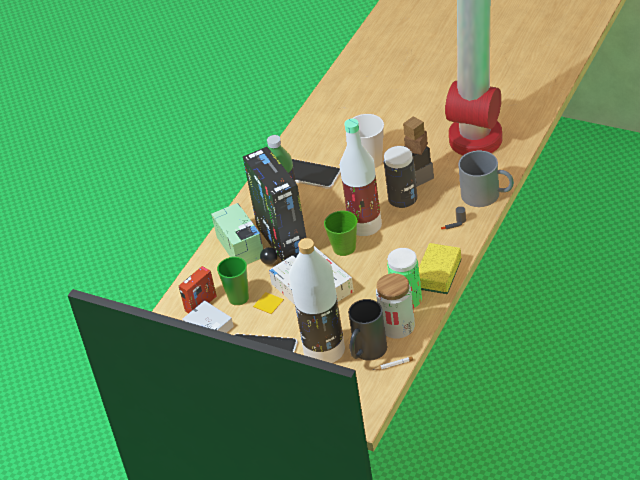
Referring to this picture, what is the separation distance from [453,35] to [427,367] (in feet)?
2.899

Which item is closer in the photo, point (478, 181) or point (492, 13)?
point (478, 181)

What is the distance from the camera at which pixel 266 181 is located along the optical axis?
11.130 ft

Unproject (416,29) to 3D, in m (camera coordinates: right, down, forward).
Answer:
(0.252, -0.549, 4.086)

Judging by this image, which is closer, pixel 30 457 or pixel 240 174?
pixel 30 457

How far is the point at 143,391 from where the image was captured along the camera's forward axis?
3.262 m

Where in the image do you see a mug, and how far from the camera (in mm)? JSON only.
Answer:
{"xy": [367, 330], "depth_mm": 3208}

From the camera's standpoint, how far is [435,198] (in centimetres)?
360.8

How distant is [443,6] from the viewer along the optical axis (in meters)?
4.145

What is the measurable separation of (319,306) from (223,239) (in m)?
0.456

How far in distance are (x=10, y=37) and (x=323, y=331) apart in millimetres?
2732

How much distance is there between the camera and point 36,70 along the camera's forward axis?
5.380 meters

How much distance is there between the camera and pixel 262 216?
3.516m

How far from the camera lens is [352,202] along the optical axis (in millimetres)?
3481

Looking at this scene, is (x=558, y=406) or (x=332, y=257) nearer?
(x=332, y=257)

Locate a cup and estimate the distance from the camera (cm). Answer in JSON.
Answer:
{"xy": [234, 279], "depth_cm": 336.6}

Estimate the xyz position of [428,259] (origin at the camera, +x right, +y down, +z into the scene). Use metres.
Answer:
(0.236, 0.042, 3.414)

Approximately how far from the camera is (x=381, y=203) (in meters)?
3.618

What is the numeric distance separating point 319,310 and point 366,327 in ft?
0.356
